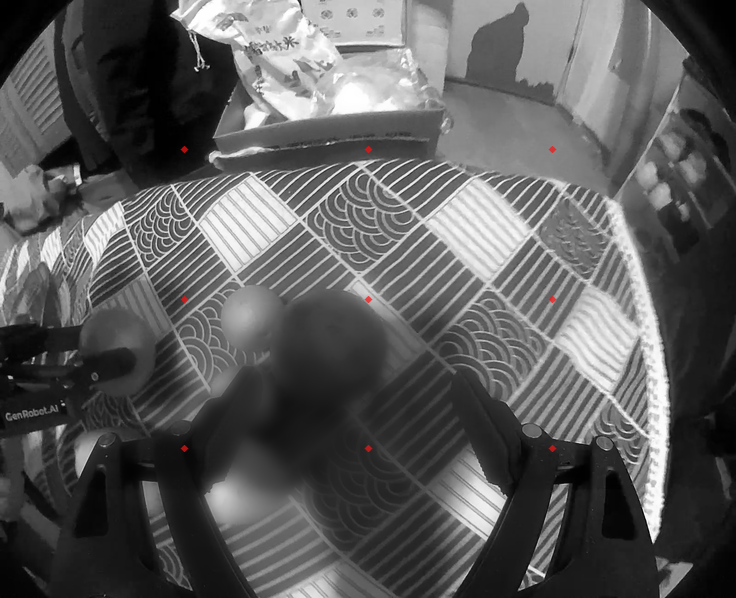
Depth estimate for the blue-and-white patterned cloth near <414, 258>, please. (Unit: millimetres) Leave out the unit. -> 220
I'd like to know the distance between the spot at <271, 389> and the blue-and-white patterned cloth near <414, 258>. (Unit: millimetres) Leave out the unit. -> 144
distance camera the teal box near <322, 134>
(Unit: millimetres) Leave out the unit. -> 359
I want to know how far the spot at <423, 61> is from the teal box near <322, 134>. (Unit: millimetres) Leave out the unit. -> 707
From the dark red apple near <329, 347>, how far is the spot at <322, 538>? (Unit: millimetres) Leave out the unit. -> 129
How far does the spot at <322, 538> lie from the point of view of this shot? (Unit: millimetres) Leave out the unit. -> 132
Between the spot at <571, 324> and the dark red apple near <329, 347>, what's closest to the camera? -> dark red apple near <329, 347>
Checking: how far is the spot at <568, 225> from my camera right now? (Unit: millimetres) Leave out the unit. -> 215
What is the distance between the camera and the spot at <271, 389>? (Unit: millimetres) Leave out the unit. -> 163
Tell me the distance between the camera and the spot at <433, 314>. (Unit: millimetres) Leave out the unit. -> 205
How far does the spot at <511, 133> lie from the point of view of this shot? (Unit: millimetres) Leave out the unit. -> 903
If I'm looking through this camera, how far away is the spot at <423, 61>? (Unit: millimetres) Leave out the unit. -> 691
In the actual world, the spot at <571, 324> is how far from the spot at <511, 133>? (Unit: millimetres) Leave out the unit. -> 1108
